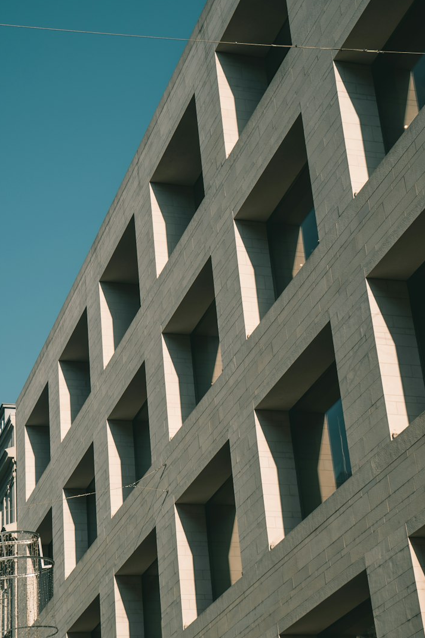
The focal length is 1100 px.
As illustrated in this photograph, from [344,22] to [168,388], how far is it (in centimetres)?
1203

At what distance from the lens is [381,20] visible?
22.3 metres

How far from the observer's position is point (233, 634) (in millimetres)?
24641

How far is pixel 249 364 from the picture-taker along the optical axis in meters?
25.5

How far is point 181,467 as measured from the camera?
29.0 meters

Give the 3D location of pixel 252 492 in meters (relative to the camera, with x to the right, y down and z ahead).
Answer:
(0.89, 3.89, 24.63)

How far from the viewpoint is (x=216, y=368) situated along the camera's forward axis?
1178 inches

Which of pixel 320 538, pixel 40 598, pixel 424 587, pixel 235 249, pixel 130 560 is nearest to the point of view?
pixel 424 587

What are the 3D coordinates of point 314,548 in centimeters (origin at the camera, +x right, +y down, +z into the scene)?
(201, 449, 2149)

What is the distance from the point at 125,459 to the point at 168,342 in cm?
561

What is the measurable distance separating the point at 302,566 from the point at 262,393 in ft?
14.1

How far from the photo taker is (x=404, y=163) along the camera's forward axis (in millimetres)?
19978

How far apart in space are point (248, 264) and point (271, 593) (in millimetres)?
8030

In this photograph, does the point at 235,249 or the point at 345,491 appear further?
the point at 235,249

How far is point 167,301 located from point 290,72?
8.61 m

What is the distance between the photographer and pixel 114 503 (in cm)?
3440

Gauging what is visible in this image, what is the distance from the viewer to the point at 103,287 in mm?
37837

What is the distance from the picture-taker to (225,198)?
91.3ft

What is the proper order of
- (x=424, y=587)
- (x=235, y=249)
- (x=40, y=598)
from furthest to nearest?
(x=40, y=598)
(x=235, y=249)
(x=424, y=587)

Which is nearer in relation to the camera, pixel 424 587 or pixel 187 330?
pixel 424 587

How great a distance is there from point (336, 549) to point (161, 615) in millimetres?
10694

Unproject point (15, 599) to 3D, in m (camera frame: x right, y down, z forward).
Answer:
(-7.20, 10.27, 40.09)

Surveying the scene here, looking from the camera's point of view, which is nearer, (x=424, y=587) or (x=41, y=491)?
(x=424, y=587)
